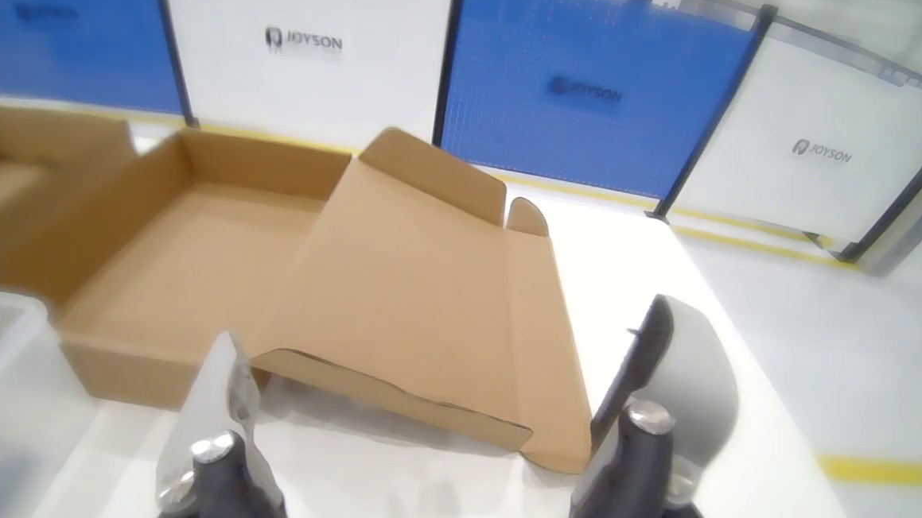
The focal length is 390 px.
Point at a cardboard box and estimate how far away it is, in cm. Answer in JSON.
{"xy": [379, 279], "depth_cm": 33.0}
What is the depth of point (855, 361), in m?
1.80
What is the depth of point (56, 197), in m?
0.33
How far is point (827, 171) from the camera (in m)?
2.20
